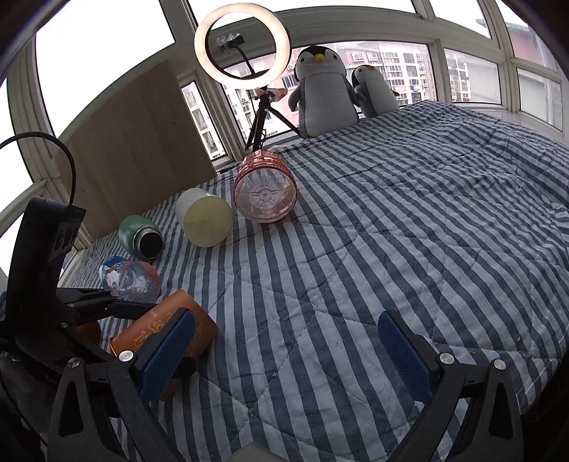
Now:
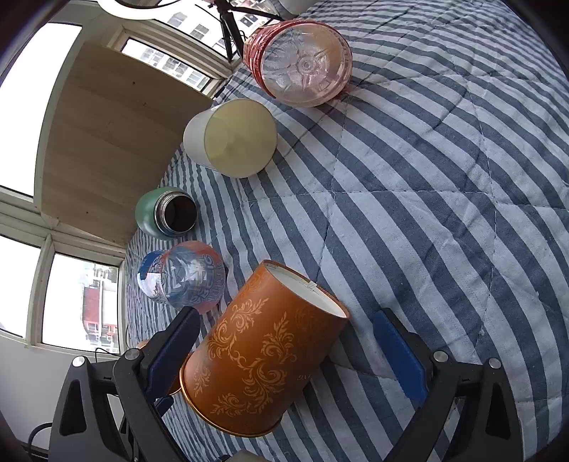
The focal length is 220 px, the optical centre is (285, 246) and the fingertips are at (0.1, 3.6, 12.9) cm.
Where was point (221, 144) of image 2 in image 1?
[199, 215]
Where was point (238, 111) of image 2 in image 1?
[217, 204]
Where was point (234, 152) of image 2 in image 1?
[203, 226]
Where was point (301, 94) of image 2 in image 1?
[254, 211]
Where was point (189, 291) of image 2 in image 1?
[130, 296]
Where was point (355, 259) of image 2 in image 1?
[225, 313]
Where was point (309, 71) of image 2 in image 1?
[265, 199]
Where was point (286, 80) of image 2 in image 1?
[247, 200]
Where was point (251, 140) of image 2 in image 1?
[216, 226]
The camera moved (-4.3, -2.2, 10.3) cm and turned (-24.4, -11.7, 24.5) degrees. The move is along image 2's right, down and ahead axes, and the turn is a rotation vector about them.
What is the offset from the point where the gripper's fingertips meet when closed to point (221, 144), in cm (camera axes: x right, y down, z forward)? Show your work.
Same point in image 1: (199, 215)
Lens distortion: too large to triangulate
Depth ≈ 16.7 cm
Right of the camera ≈ -5.5 cm
Down from the camera ≈ -8.8 cm
Offset = (right, down, depth) - fingertips = (-5.5, -8.8, 16.7) - (0.1, 3.6, 12.9) = (-5.6, -12.4, 3.8) cm
Between the fingers? no
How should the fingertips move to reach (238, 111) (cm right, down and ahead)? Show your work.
Same point in image 1: (217, 204)
Lens distortion: too large to triangulate
Depth ≈ 16.1 cm
Right of the camera ≈ -4.1 cm
Down from the camera ≈ -11.7 cm
Offset = (right, down, depth) - fingertips = (-4.1, -11.7, 16.1) - (0.1, 3.6, 12.9) = (-4.2, -15.3, 3.2) cm
Between the fingers? no
